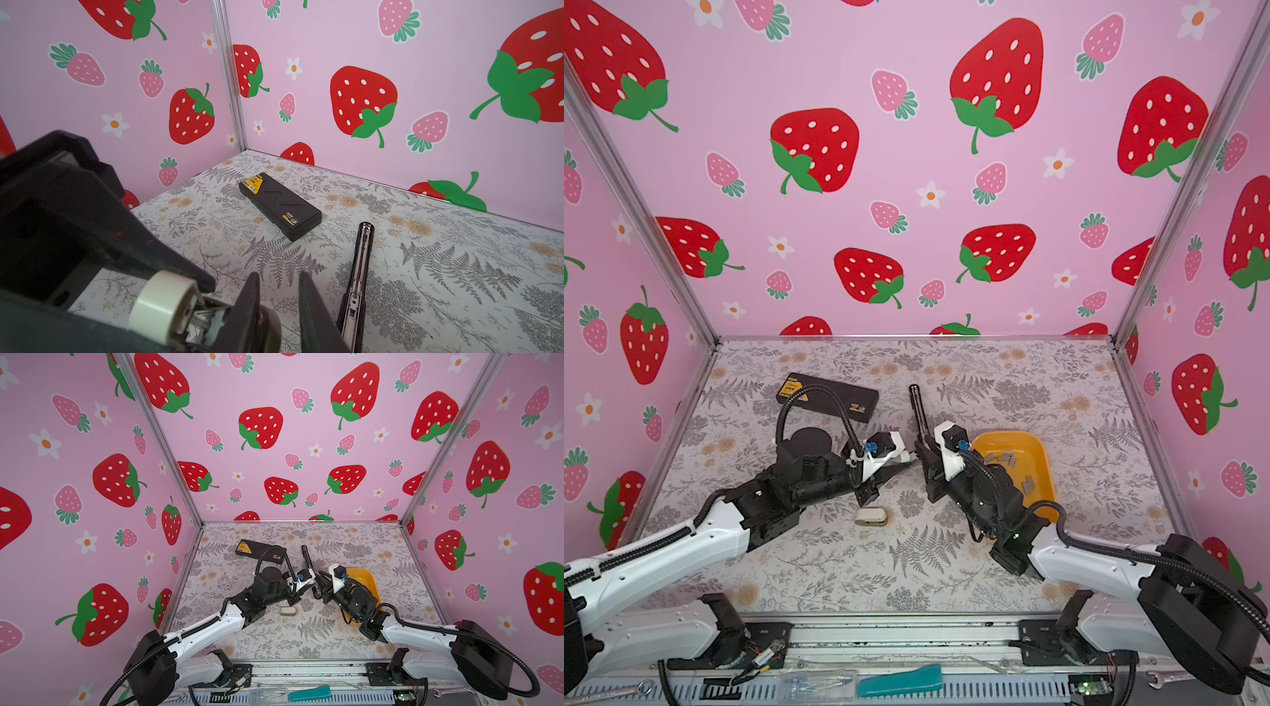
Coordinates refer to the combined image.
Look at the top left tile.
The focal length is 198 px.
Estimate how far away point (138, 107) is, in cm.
57.3
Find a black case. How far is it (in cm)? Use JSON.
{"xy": [279, 207], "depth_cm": 45.5}
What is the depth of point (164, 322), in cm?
7.2
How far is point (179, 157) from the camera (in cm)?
69.7
